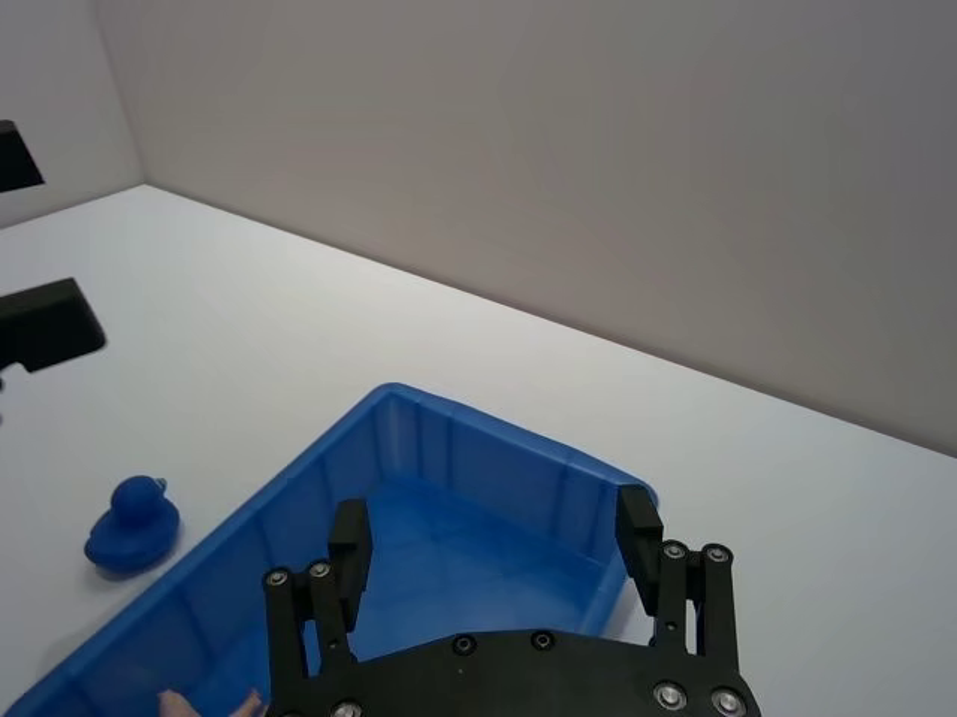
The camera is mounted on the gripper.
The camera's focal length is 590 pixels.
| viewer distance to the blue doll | 0.330 m |
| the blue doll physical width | 0.043 m |
